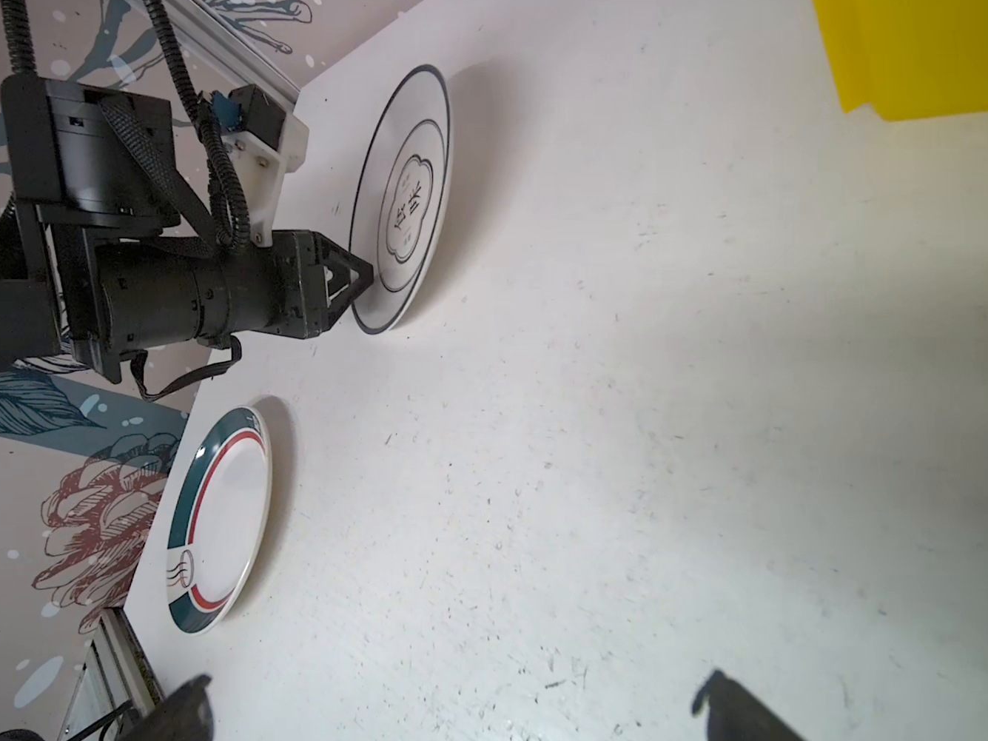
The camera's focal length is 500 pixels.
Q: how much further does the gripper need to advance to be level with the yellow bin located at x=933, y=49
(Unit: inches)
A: 5.1
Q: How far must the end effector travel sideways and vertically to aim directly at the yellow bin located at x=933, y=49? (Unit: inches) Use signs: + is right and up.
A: (6.0, 4.5)
